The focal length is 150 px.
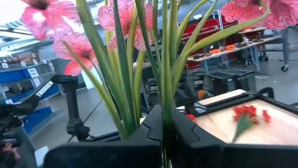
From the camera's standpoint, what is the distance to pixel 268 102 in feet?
2.401

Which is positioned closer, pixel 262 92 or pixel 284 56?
pixel 262 92

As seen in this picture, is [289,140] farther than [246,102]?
No

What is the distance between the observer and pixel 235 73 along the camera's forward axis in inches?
89.39

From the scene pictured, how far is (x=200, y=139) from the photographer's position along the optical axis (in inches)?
2.43

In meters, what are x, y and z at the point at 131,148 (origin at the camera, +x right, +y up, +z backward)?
(-0.004, -0.015, -0.035)

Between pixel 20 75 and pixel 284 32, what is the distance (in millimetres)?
5389

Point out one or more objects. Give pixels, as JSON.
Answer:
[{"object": "blossoms", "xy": [51, 25]}]

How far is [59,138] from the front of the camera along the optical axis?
3036 millimetres

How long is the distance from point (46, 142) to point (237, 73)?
3.714 meters

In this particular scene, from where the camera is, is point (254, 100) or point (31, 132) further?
point (31, 132)

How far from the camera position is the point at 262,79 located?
3036 mm

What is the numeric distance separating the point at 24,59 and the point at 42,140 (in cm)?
198.0

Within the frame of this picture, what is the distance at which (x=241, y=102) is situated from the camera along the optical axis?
0.802m

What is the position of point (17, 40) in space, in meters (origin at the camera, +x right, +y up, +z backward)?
(-3.321, 1.119, -3.762)

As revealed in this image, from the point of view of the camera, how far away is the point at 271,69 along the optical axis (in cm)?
338.3

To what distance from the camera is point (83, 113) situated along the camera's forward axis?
3991 millimetres

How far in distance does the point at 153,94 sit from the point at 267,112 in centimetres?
56.6
